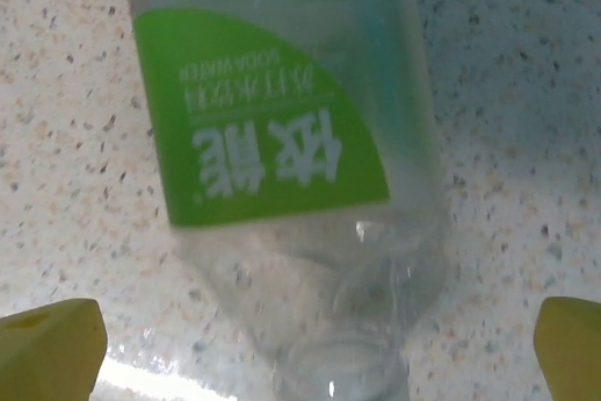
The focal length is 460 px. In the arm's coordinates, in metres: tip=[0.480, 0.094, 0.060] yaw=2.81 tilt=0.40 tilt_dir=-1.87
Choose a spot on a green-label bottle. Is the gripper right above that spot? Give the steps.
Green-label bottle: pixel (275, 100)
Going straight down, the gripper lands at: (319, 255)
Error right in the picture ≈ -0.007 m
Error up in the picture ≈ 0.044 m
Picture right, in the arm's axes = (cos(yaw), sin(yaw)) = (cos(2.81), sin(2.81)) = (-0.946, 0.326)
Picture up, in the arm's axes = (-sin(yaw), cos(yaw)) = (-0.326, -0.946)
Move = error right × picture right + error up × picture up = -0.007 × (-0.946, 0.326) + 0.044 × (-0.326, -0.946) = (-0.008, -0.044) m
Target = tip + move = (0.480, 0.094) + (-0.008, -0.044) = (0.472, 0.050) m
Length of the move = √((-0.008)² + (-0.044)²) = 0.045 m
Lined up (within 0.02 m)? 0.045 ≥ 0.02, so no
